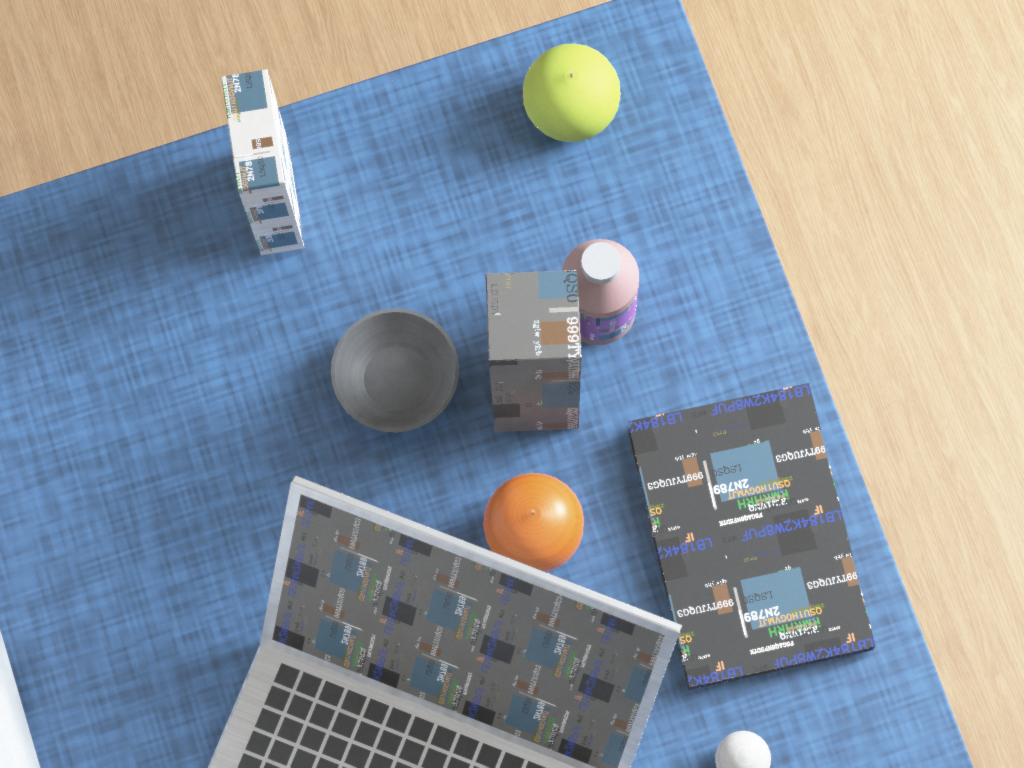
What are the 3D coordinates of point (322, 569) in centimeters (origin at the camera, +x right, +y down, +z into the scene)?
(-14.4, 14.1, 200.5)

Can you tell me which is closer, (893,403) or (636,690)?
(636,690)

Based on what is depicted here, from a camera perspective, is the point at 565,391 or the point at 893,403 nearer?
the point at 565,391

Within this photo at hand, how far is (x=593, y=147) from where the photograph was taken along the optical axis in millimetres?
2198

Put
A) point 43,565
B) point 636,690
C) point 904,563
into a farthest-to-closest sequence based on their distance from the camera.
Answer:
1. point 904,563
2. point 43,565
3. point 636,690

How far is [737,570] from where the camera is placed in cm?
208.4

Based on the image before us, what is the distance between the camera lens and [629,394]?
7.033ft

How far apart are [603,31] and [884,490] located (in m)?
0.741

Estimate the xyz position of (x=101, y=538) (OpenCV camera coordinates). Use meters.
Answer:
(-0.329, 0.124, 2.120)

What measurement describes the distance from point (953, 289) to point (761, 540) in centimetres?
80.4

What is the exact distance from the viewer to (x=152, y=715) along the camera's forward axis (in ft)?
6.835

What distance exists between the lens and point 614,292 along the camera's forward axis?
6.739 ft

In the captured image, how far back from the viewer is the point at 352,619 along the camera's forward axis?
6.661ft

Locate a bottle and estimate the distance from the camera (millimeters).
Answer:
(604, 289), 2049 millimeters

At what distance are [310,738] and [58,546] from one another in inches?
10.20

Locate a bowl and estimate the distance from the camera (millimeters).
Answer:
(395, 370), 2148 millimeters

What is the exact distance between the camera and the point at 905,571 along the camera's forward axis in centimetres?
273.6

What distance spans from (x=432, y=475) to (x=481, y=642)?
18.3cm

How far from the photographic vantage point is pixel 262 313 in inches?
85.27
